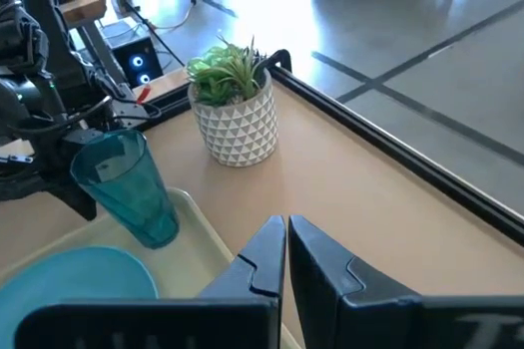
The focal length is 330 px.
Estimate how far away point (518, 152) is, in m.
1.71
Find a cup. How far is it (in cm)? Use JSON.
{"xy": [113, 183], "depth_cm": 35.2}
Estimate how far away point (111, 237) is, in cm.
50.6
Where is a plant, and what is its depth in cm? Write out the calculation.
Position in the image: (226, 73)
Edge pixels: (191, 81), (264, 58)
Span in the image = √((264 − 191)² + (81 − 58)²) = 77 px
Real span ≈ 12.0 cm
Depth = focal length × real span / span in the image = 330 × 12.0 / 77 = 51.4 cm
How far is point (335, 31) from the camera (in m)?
3.03
